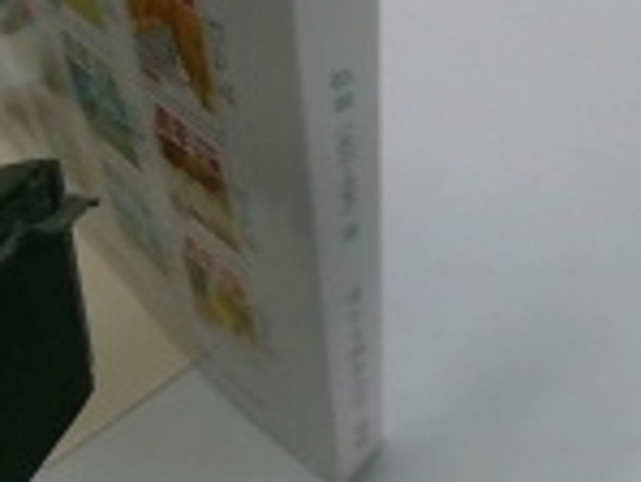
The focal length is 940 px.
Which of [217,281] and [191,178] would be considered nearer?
[191,178]

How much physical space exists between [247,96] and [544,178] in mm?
155

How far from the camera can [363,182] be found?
162mm

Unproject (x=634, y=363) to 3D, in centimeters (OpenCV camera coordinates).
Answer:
(8.4, 3.3, 24.2)

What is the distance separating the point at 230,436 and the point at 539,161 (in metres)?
0.126

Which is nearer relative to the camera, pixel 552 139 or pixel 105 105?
pixel 105 105

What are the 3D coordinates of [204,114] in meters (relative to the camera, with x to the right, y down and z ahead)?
(-0.020, -0.023, 0.171)

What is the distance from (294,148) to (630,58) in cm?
20.6

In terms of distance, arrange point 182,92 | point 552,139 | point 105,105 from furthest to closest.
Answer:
1. point 552,139
2. point 105,105
3. point 182,92

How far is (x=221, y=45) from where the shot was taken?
15.2 centimetres

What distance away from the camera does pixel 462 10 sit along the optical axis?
1.119 feet

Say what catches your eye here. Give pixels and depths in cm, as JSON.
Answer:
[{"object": "white book", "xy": [311, 53], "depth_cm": 13.6}]

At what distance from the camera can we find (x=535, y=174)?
288mm

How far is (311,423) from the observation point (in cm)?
21.8

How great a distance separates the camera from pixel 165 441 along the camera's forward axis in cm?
25.1

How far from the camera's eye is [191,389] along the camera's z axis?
259mm

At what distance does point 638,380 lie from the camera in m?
0.238

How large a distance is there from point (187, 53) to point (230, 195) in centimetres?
3.0
